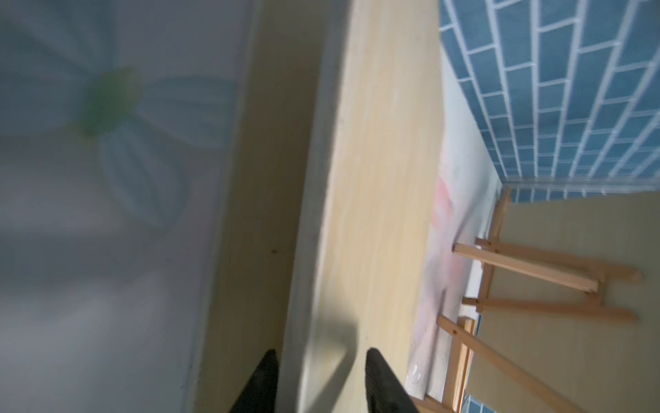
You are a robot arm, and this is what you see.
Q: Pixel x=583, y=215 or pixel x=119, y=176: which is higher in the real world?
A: Pixel x=583, y=215 is higher.
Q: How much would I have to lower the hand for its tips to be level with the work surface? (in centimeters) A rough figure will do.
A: The drop is 7 centimeters.
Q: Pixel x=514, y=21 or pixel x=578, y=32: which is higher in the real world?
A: It's pixel x=578, y=32.
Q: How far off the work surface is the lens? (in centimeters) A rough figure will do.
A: It's 13 centimeters up.
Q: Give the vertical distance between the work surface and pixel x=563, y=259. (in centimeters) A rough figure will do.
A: It's 16 centimeters up.
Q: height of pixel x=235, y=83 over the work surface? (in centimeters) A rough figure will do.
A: It's 0 centimeters up.
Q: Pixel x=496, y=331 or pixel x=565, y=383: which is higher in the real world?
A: Pixel x=565, y=383 is higher.
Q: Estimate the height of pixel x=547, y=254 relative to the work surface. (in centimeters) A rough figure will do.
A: Its height is 14 centimeters.
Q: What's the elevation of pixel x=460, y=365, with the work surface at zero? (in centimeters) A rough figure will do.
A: It's 5 centimeters up.
